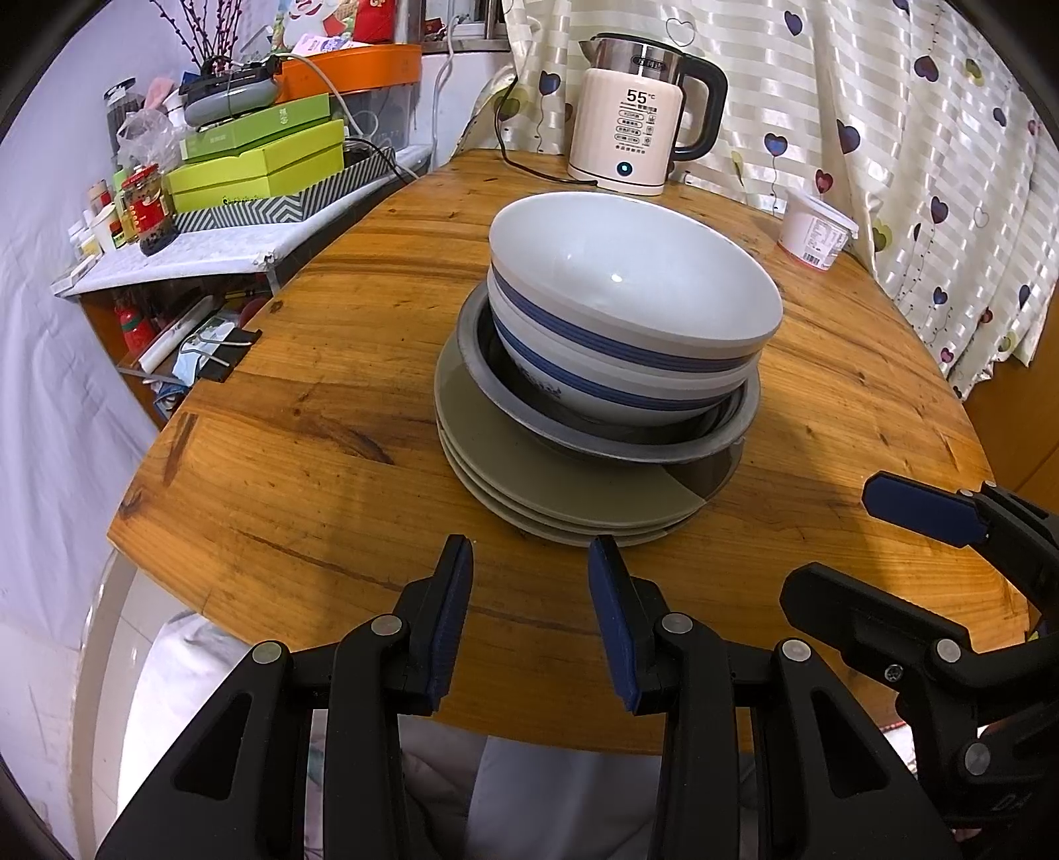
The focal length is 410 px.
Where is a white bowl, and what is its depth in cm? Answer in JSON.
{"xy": [590, 386], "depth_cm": 12.2}
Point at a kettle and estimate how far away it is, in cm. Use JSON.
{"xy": [630, 108], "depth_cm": 37.5}
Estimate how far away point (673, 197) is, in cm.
50.0
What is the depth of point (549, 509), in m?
0.144
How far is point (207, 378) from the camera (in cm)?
21.2
